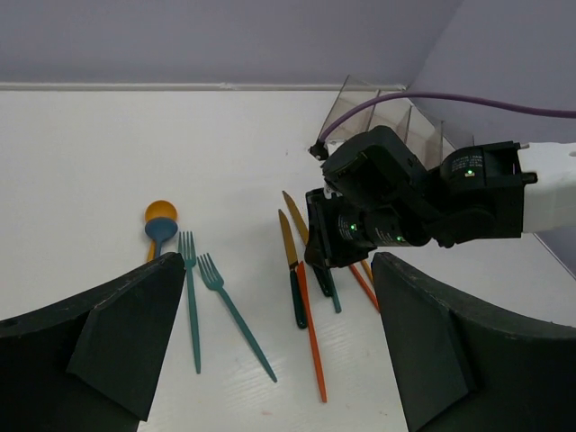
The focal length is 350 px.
> If the gripper pulled the dark blue spoon located at (x=160, y=229) sideways toward itself, which way would the dark blue spoon located at (x=160, y=229) slide, left or right, from the camera's view?
right
> To shove the orange spoon located at (x=160, y=209) toward the middle of the image, which side of it do you press on, left or right?
left
